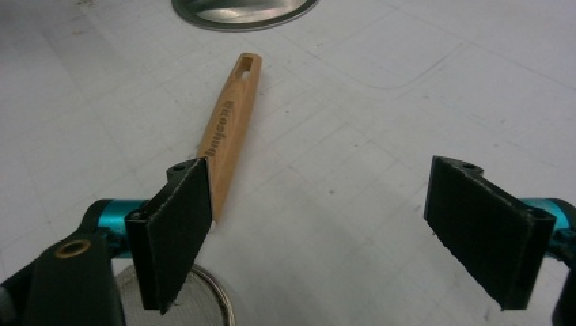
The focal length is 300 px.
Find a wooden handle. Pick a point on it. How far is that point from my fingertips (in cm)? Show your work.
Where the fingertips would meet: at (310, 185), depth ≈ 11.2 cm
Wooden handle: at (223, 139), depth ≈ 15.8 cm
Forward = object depth − fingertip depth = 15.8 − 11.2 = 4.6 cm
Right of the fingertips ≈ -4.3 cm
Down from the fingertips ≈ -2.1 cm
Distance = √(forward² + right² + down²) = √(4.6² + (-4.3)² + (-2.1)²) = 6.6 cm
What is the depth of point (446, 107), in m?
0.185
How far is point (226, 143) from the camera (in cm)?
15.7
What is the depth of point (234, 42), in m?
0.241
